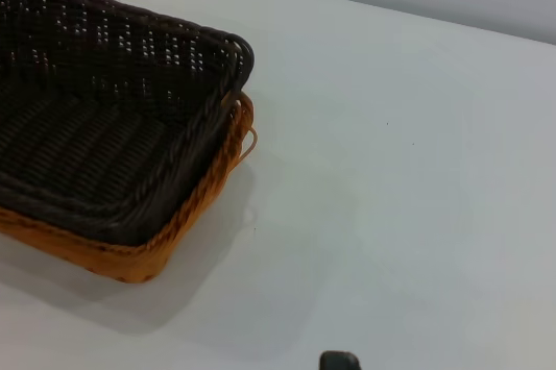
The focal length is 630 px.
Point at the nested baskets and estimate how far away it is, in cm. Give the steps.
Pixel: (107, 143)
Edges: (39, 249), (120, 3)
Size in pixels = sqrt((120 - 39)**2 + (249 - 3)**2) = 259 px
True size ~ 21.4 cm
Distance from the camera = focal length * true size / size in pixels = 630 * 21.4 / 259 = 52.1 cm
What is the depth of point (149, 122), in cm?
58.9
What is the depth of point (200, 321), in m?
0.49
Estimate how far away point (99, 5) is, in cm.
53.1
